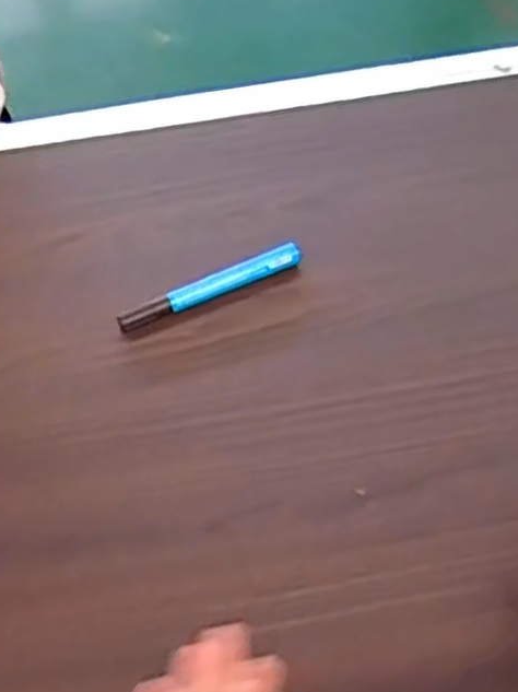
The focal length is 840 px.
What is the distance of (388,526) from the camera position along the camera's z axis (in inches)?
22.96

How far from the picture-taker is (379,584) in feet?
1.81

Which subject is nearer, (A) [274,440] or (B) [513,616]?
(B) [513,616]

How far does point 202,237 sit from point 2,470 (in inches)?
11.05

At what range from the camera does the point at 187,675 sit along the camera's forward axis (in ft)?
1.67

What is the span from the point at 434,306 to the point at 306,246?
0.12 meters

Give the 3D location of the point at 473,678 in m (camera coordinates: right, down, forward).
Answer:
(0.130, 0.203, 0.525)

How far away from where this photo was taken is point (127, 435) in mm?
616

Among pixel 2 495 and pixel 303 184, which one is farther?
pixel 303 184

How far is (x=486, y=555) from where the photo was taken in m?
0.56

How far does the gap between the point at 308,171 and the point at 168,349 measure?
0.785 feet

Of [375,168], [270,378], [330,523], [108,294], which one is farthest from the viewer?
[375,168]

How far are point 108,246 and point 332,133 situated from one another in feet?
0.83

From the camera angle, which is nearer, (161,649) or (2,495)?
(161,649)

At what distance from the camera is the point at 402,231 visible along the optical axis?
75.1 centimetres

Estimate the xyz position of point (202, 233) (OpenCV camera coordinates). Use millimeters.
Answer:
(-51, -102, 755)

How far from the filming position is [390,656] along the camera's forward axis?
20.86 inches

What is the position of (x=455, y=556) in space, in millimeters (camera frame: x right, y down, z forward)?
(129, 139, 567)

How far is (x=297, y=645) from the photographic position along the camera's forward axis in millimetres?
527

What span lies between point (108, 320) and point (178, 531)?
7.91 inches

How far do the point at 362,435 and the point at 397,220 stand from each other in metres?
0.23

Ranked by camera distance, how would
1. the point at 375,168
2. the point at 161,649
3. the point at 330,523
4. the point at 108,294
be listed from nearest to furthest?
the point at 161,649, the point at 330,523, the point at 108,294, the point at 375,168

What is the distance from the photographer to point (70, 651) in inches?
20.71
